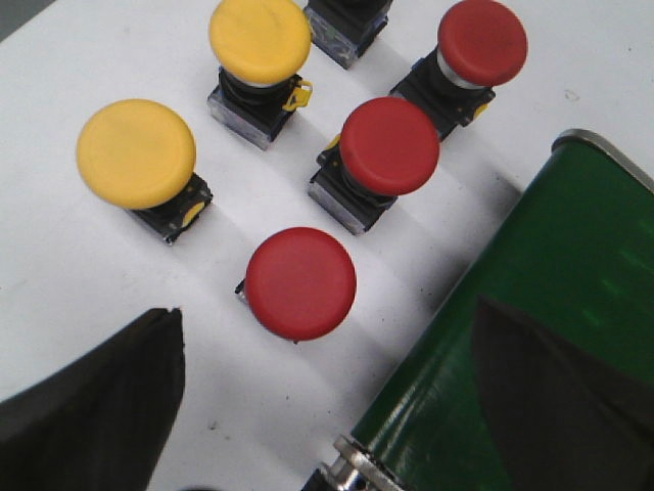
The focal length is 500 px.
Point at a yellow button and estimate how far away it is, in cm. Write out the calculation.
Pixel: (135, 145)
Opposite edges: (135, 99), (135, 208)
Apparent size = 208 - 99 = 109 px
Physical size ~ 3.7 cm
Distance from the camera = focal length * physical size / apparent size = 500 * 3.7 / 109 = 17.0 cm
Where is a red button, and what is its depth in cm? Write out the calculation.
Pixel: (300, 278)
Opposite edges: (261, 244), (339, 322)
Apparent size = sqrt((339 - 261)**2 + (322 - 244)**2) = 110 px
Physical size ~ 3.7 cm
Distance from the camera = focal length * physical size / apparent size = 500 * 3.7 / 110 = 16.8 cm
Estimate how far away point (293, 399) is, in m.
0.230
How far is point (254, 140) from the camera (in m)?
0.248
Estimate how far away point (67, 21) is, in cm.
25.1
